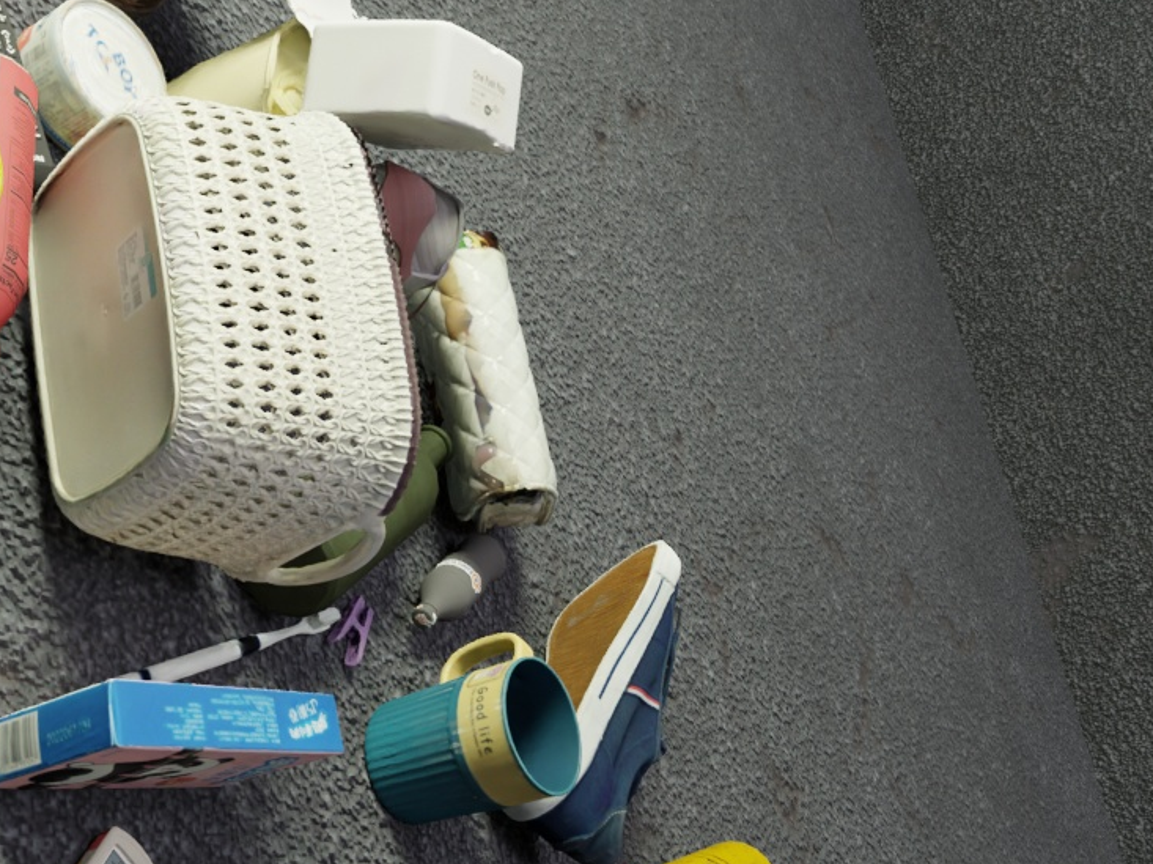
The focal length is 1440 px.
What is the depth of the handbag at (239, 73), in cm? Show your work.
Edges: (170, 94), (306, 30)
Real size parallel to the image plane ~ 9.2 cm
Apparent size = sqrt((306 - 170)**2 + (94 - 30)**2) = 150 px
Depth = focal length * real size / apparent size = 1440 * 9.2 / 150 = 88.3 cm
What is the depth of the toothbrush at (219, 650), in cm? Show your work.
Edges: (129, 680), (339, 610)
Real size parallel to the image plane ~ 12.2 cm
Apparent size = sqrt((339 - 129)**2 + (680 - 610)**2) = 221 px
Depth = focal length * real size / apparent size = 1440 * 12.2 / 221 = 79.5 cm
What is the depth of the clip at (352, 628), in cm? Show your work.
Edges: (360, 597), (351, 668)
Real size parallel to the image plane ~ 4.4 cm
Apparent size = sqrt((360 - 351)**2 + (668 - 597)**2) = 72 px
Depth = focal length * real size / apparent size = 1440 * 4.4 / 72 = 88.0 cm
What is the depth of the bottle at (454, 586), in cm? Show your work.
Edges: (416, 623), (500, 539)
Real size parallel to the image plane ~ 8.0 cm
Apparent size = sqrt((500 - 416)**2 + (623 - 539)**2) = 119 px
Depth = focal length * real size / apparent size = 1440 * 8.0 / 119 = 96.8 cm
